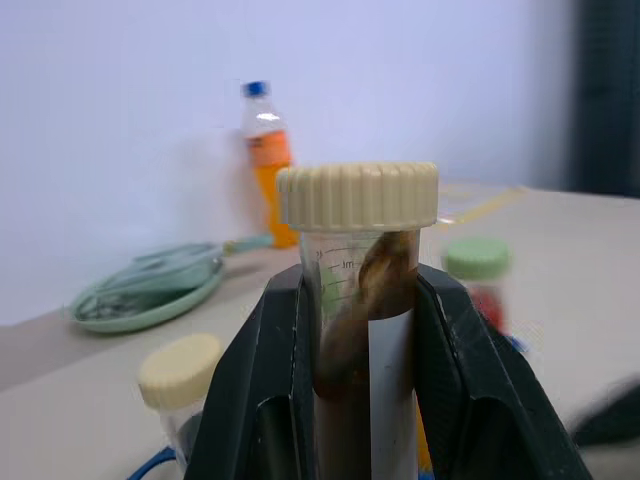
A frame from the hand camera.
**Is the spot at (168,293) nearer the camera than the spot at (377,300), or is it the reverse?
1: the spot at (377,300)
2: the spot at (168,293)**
1

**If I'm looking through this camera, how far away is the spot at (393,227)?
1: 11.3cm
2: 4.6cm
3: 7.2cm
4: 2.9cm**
3

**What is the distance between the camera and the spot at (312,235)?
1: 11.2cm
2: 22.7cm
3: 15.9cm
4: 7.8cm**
4

